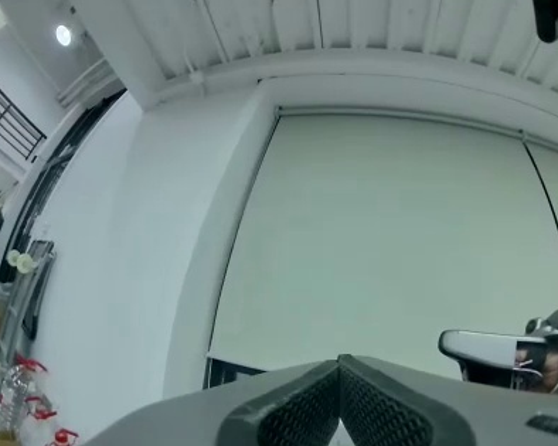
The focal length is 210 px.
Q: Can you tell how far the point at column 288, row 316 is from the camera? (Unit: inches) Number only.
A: 29
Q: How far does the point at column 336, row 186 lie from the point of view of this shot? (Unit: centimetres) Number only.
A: 97
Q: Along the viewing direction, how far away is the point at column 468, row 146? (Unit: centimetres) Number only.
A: 88
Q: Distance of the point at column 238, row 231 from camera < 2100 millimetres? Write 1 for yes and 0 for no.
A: 1
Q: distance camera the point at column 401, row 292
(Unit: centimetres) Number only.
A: 66
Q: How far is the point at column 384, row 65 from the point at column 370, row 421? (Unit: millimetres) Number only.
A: 1441
